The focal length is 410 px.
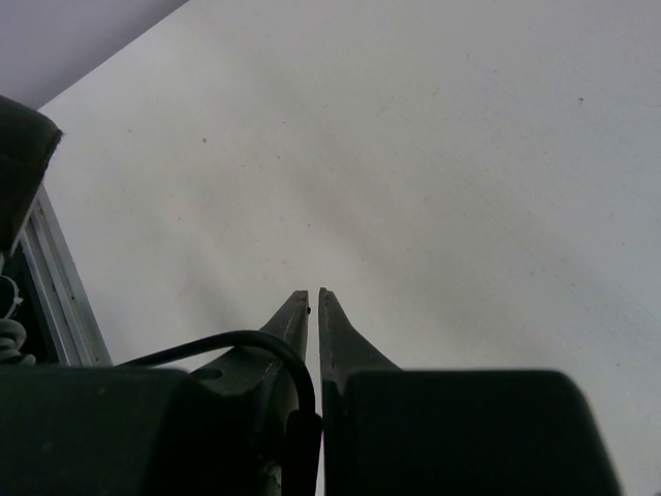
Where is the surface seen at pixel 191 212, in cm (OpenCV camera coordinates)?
(-15.7, -4.7, 45.5)

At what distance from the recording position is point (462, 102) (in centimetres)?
41.9

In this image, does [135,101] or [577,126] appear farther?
[135,101]

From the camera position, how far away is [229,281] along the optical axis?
0.41 m

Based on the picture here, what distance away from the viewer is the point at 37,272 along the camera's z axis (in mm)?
479

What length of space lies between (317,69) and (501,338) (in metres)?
0.36

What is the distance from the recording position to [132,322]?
0.42 meters

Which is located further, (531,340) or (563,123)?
(563,123)

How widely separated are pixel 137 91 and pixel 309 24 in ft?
0.82

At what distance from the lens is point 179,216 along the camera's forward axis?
1.499 feet

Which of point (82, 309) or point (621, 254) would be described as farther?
point (82, 309)

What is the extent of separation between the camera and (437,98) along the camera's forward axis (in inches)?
16.87

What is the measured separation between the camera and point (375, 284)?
37.3cm

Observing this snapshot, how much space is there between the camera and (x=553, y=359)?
317 millimetres

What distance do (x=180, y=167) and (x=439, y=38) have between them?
336 millimetres

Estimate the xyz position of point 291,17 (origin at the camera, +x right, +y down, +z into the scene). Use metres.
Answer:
(-0.052, -0.312, 0.529)

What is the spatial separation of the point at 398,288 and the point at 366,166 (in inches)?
5.33
